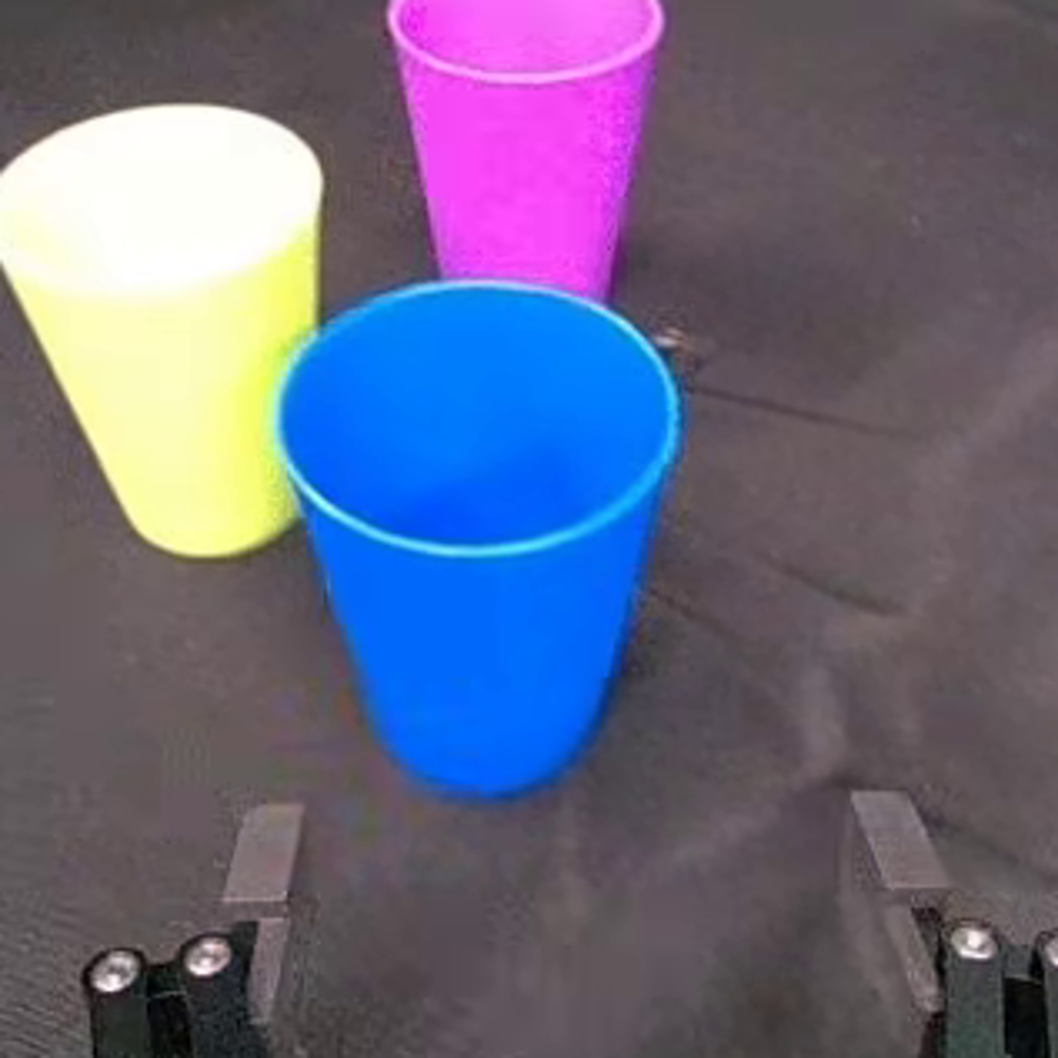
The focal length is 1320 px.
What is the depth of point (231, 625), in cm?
27.9
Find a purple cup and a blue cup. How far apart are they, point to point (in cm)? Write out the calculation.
Purple cup: pixel (535, 141), depth ≈ 29.5 cm
Blue cup: pixel (475, 428), depth ≈ 24.8 cm
Gap across the image ≈ 6.6 cm
Depth gap = 29.5 - 24.8 = 4.7 cm
Total distance = √(gap across the image² + depth gap²) = √(6.6² + 4.7²) = 8.1 cm
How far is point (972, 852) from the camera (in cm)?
23.9
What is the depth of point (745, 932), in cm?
22.9
